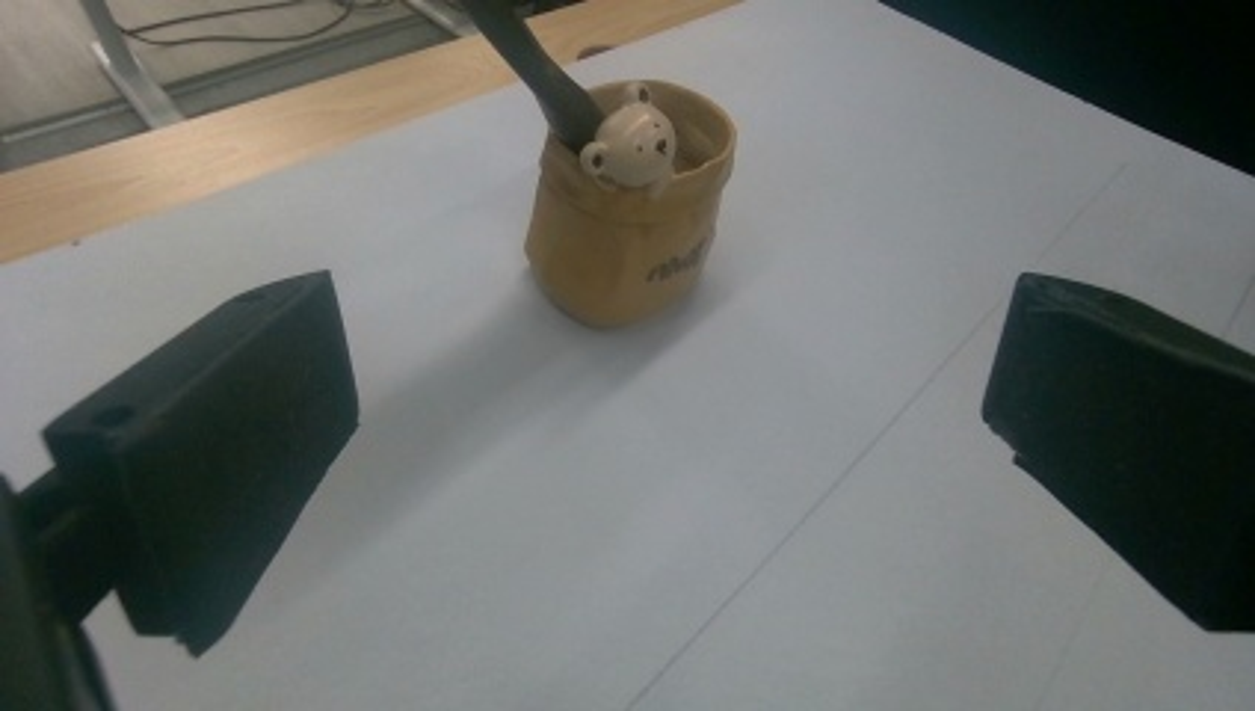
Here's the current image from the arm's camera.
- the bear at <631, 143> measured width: 3 cm
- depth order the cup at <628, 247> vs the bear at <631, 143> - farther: the cup
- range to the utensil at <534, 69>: 20 cm
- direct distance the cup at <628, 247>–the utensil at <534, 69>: 7 cm
